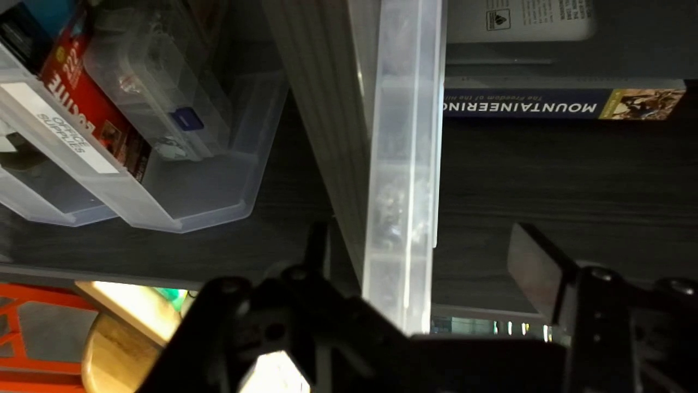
Question: Find the distance between pixel (192, 49) and the camera.
Options: 0.621 m | 0.355 m
Answer: 0.355 m

Question: does pixel (176, 281) sit closer to the lens than pixel (247, 71) does
Options: No | Yes
Answer: Yes

Question: I need to know which is nearer the camera, pixel (234, 302) or pixel (104, 73).
Options: pixel (104, 73) | pixel (234, 302)
Answer: pixel (234, 302)

Question: Work out how far pixel (281, 16) is from the camera's viewpoint.
Options: 0.354 m | 0.201 m | 0.114 m
Answer: 0.114 m

Question: What's the distance to pixel (498, 34) from the camera position?
Options: 0.183 m | 0.095 m | 0.350 m
Answer: 0.350 m

